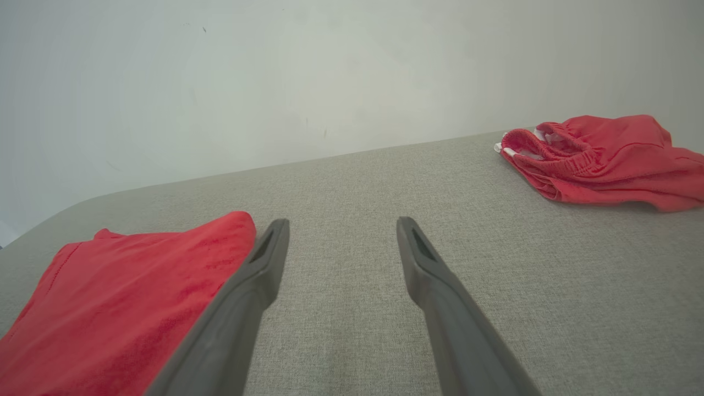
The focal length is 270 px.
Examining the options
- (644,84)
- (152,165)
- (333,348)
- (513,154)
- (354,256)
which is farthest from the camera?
(152,165)

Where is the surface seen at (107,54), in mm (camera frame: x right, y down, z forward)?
(-525, -353, 553)

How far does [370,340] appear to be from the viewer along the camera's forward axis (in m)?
0.178

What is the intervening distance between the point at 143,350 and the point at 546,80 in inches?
28.94

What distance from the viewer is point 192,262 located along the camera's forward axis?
8.49 inches

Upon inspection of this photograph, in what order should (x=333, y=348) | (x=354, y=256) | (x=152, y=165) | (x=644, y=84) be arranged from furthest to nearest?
1. (x=152, y=165)
2. (x=644, y=84)
3. (x=354, y=256)
4. (x=333, y=348)

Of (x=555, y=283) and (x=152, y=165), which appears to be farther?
(x=152, y=165)

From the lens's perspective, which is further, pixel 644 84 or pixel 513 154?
pixel 644 84

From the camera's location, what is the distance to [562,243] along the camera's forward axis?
21.3 cm

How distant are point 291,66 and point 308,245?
0.451 m

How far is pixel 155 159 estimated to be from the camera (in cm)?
67.1

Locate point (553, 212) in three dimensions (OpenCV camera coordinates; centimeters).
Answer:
(18.3, -0.6, 24.2)

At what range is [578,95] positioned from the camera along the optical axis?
21.24 inches

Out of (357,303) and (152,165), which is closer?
(357,303)

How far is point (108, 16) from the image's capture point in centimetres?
51.5

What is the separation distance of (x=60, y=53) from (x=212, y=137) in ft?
1.194

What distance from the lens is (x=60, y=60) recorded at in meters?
0.560

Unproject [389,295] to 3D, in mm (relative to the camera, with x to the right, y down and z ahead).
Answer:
(28, 57, 202)

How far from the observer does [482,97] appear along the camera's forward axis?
0.556m

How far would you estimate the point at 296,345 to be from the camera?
0.184 m

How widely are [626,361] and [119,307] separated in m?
0.326

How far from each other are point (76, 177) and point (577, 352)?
105.9 cm

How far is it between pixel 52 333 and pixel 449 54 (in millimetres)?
661
